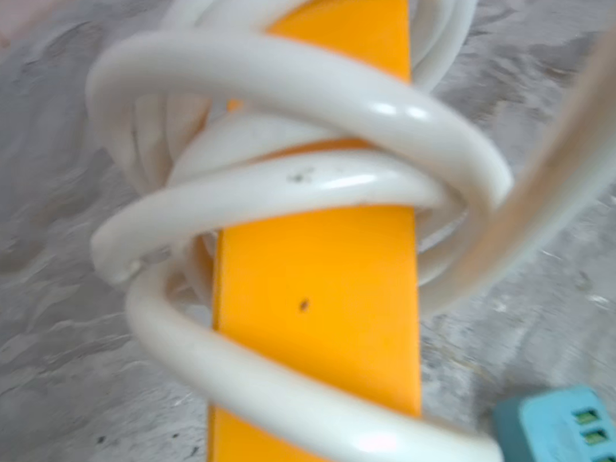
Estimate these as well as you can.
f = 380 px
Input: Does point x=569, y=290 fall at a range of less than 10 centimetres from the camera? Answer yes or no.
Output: No
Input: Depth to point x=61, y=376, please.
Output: About 22.4 centimetres
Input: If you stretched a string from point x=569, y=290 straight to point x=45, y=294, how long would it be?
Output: About 34.2 centimetres
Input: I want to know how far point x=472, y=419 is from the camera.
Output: About 22.5 centimetres
